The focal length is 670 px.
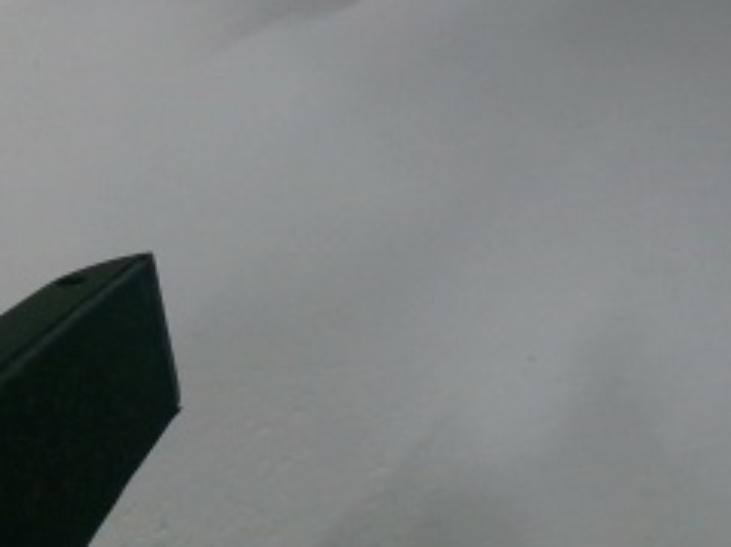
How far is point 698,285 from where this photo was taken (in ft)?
0.54

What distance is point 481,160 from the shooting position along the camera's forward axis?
0.662ft

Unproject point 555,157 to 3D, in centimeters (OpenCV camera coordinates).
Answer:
(5.8, -3.6, 19.9)

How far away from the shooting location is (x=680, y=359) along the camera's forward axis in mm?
151

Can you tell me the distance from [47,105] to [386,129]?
0.12 m

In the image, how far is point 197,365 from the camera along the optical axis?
169 mm

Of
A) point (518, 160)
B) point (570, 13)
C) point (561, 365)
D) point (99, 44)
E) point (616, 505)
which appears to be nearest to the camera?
point (616, 505)

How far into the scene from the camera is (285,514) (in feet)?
0.47

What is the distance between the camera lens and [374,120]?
0.719 ft

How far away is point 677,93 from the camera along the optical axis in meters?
0.21

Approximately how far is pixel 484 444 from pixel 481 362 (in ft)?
0.07

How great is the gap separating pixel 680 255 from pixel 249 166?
13.0cm

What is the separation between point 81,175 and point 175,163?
0.03 metres

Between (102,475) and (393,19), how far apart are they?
0.707ft

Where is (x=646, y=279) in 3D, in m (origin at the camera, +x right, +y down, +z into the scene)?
(0.074, 0.002, 0.167)

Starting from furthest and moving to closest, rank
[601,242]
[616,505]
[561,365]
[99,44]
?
[99,44] → [601,242] → [561,365] → [616,505]

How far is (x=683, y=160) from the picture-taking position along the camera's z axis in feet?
0.63

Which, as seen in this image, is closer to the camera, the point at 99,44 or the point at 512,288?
the point at 512,288

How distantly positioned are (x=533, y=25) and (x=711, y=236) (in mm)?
112

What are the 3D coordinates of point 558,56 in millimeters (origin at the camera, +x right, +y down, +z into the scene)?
(68, -76, 230)

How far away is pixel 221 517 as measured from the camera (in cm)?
14.4

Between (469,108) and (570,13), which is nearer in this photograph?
(469,108)
